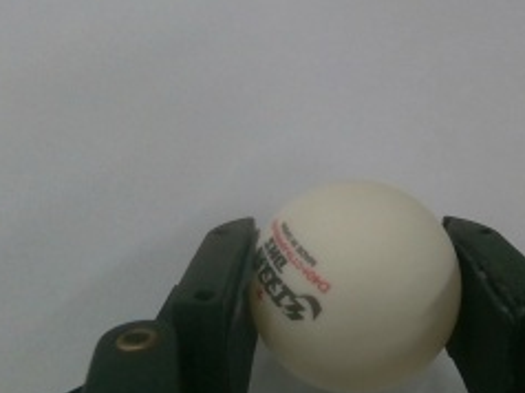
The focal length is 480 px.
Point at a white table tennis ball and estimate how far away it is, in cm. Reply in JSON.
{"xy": [356, 285], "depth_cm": 6.4}
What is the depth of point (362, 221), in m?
0.067
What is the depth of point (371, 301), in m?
0.064
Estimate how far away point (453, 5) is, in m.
0.178
